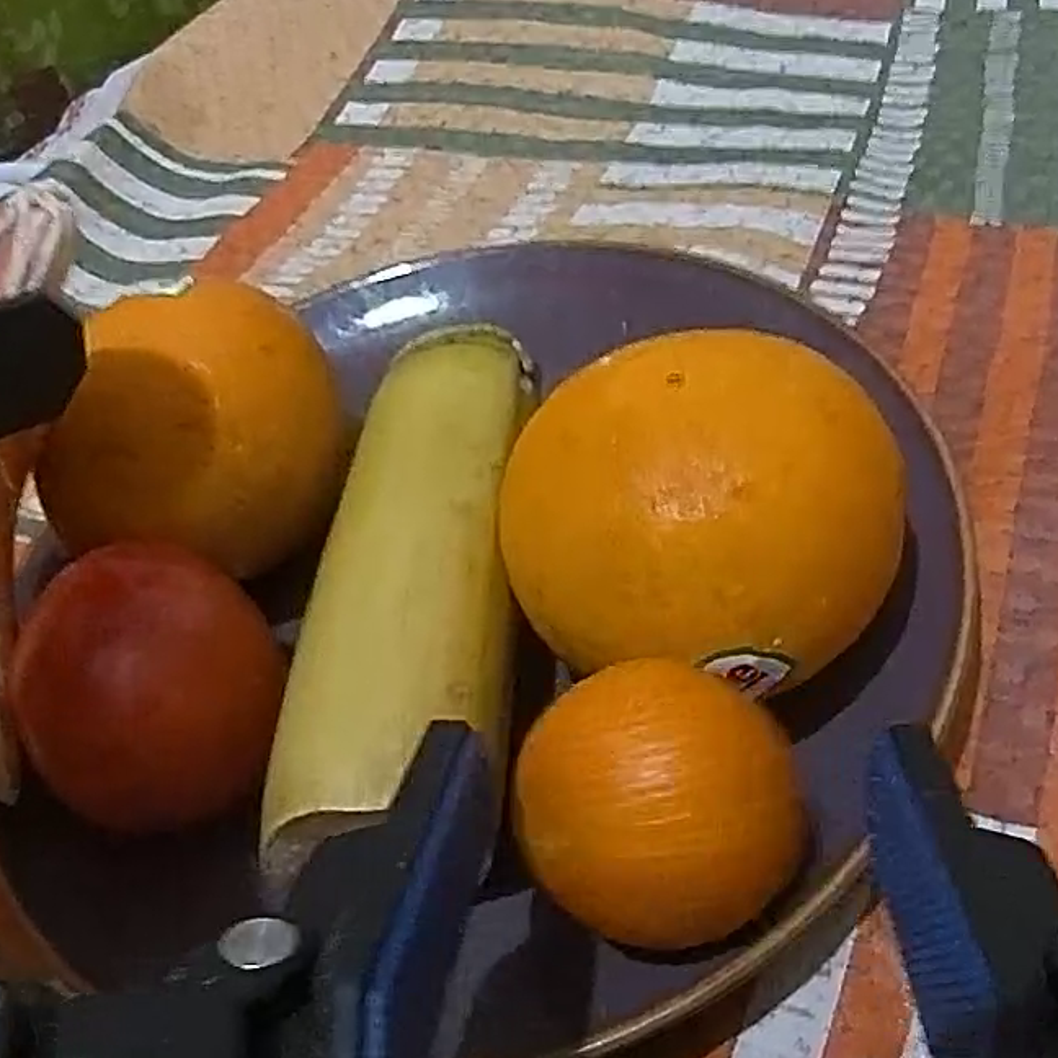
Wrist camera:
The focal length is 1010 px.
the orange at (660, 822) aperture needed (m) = 0.036
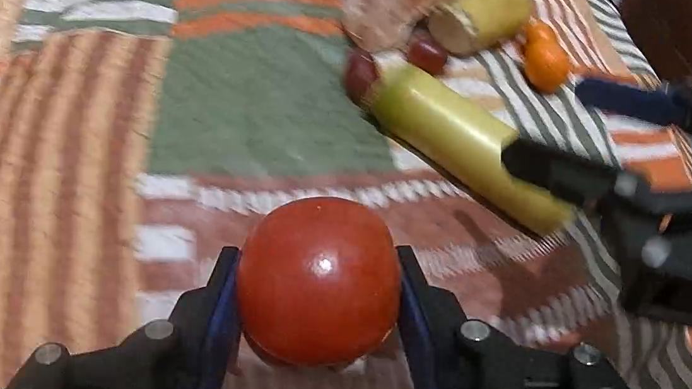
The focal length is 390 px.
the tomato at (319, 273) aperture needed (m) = 0.042
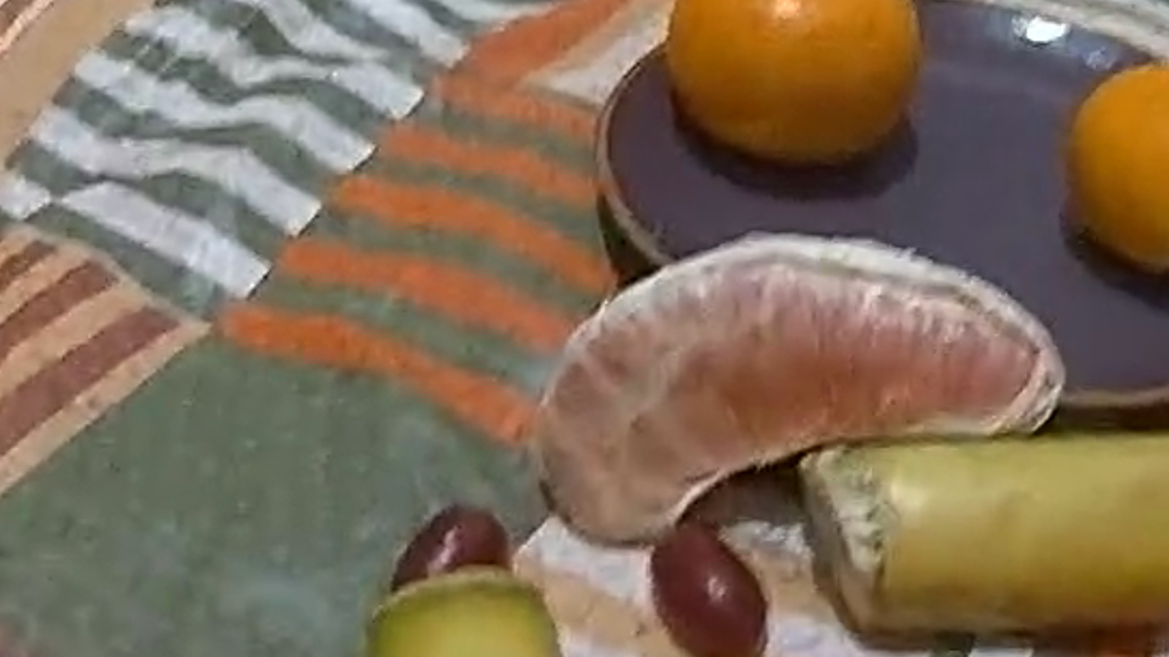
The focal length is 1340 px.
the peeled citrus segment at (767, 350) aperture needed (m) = 0.042
